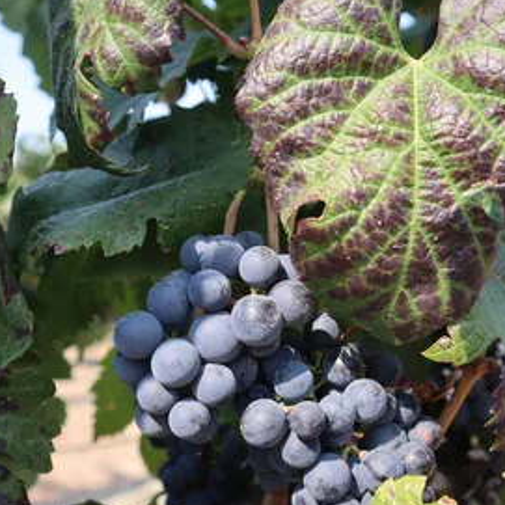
Between the bunch of grapes at x=271, y=384 and the large grape leaf at x=412, y=135, what's the distance? Report lengths in centimeters.
about 10.2 cm
